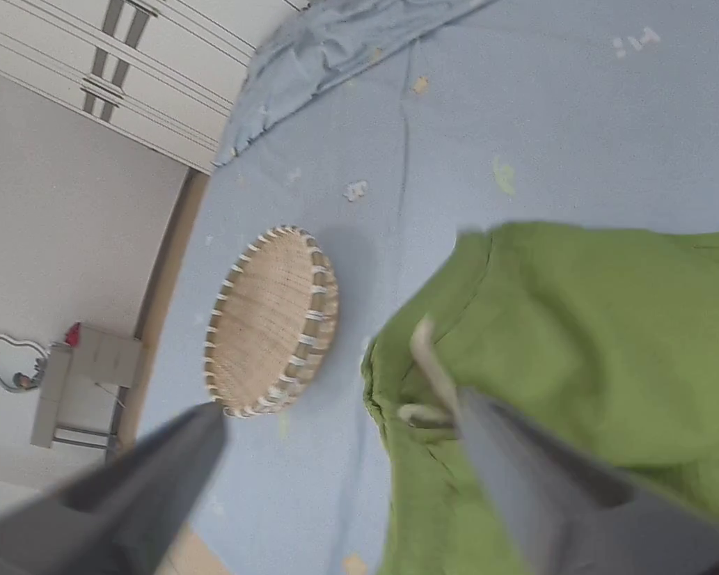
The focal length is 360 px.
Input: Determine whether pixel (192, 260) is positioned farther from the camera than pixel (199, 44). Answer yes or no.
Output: no
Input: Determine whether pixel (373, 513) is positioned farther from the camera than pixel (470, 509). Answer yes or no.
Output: yes
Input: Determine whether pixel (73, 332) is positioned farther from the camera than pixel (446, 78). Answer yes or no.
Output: yes
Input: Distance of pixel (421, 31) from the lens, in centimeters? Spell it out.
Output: fifty centimetres
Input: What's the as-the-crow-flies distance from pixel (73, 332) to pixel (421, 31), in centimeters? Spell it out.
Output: three hundred six centimetres
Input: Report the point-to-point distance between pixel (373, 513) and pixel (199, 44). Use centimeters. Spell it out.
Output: one hundred fifty-eight centimetres
